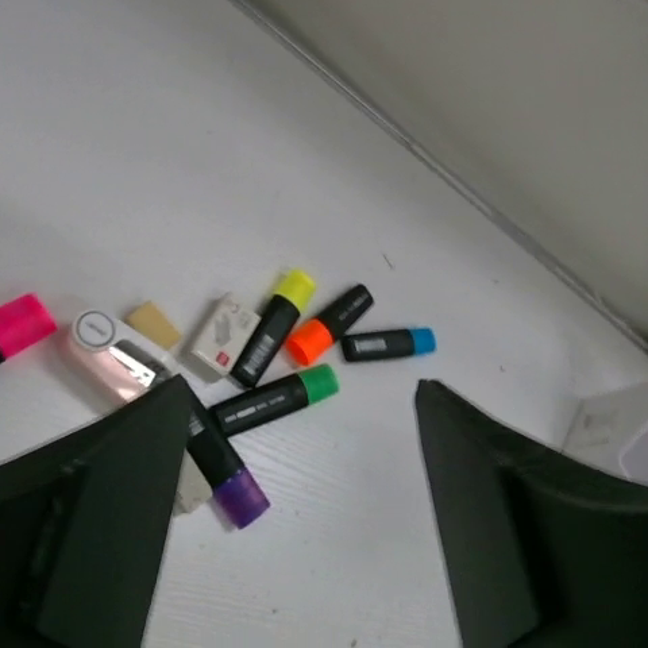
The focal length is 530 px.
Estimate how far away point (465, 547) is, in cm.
8.3
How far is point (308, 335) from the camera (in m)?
0.404
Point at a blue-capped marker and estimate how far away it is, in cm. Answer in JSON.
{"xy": [401, 343], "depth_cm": 46.6}
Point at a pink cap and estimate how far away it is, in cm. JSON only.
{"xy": [16, 324], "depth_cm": 28.0}
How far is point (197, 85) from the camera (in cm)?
43.2
